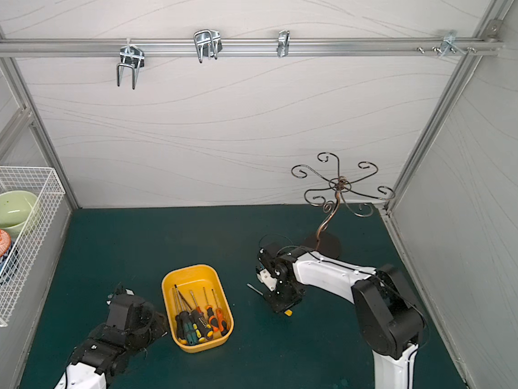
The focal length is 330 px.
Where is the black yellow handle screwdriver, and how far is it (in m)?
(180, 316), 0.920 m
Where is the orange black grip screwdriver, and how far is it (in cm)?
(222, 326), 90.6 cm
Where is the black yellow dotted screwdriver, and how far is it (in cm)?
(202, 324), 89.0 cm
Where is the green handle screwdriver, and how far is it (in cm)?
(185, 320), 90.9 cm
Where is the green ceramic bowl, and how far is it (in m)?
(11, 210), 0.749 m
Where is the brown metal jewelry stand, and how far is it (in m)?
(324, 199), 0.789 m
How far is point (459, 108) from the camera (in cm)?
93.0
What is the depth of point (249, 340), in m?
0.912
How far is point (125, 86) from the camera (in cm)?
75.5
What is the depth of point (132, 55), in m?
0.793
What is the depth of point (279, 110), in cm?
98.4
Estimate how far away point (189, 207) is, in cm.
121.4
